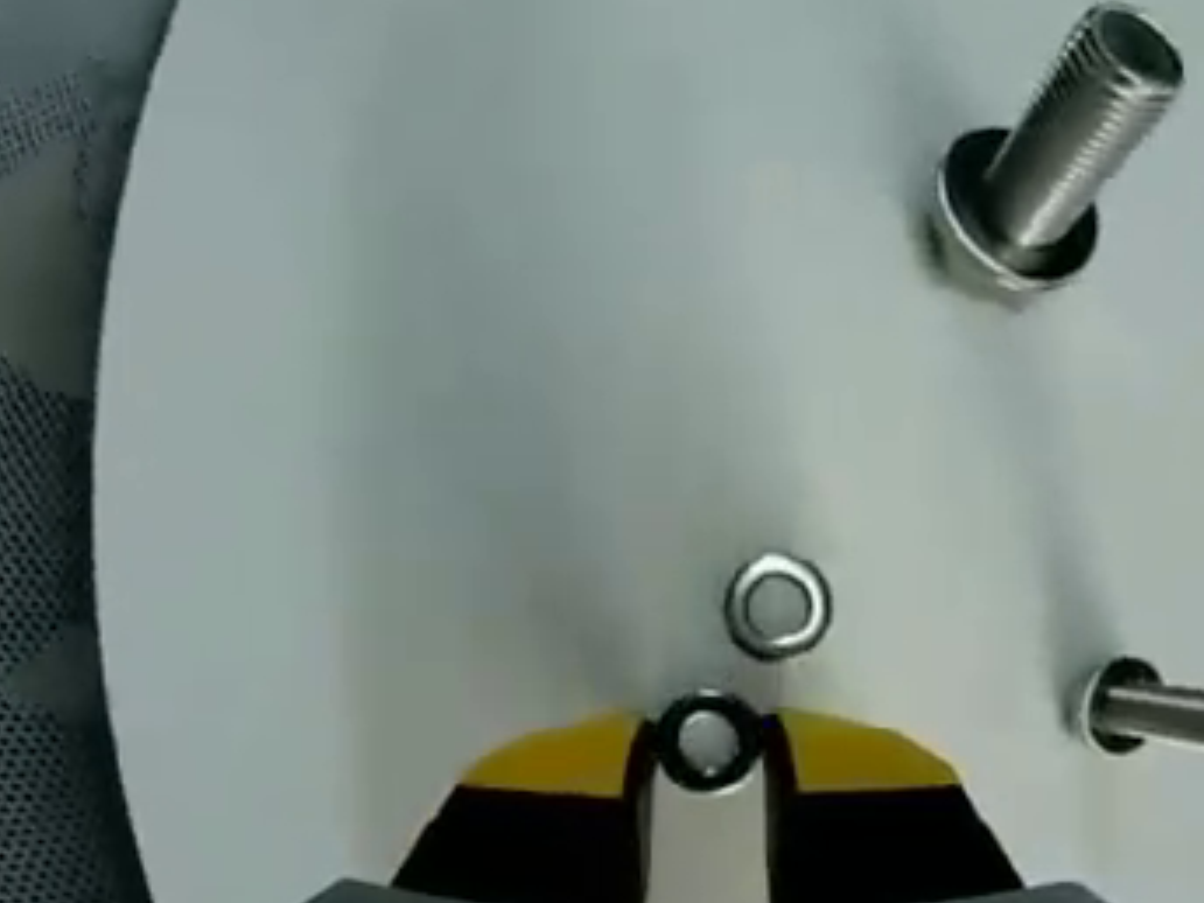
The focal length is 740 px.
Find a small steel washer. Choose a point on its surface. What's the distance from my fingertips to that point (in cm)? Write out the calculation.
Where the fingertips would meet: pixel (734, 693), depth ≈ 12.8 cm
Small steel washer: pixel (775, 568), depth ≈ 13.3 cm
Forward = object depth − fingertip depth = 13.3 − 12.8 = 0.5 cm
Right of the fingertips ≈ 0.8 cm
Down from the fingertips ≈ -2.3 cm
Straight-line distance = √(forward² + right² + down²) = √(0.5² + 0.8² + (-2.3)²) = 2.5 cm
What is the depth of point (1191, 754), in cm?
11.8
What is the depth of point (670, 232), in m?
0.154
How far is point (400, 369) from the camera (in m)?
0.146
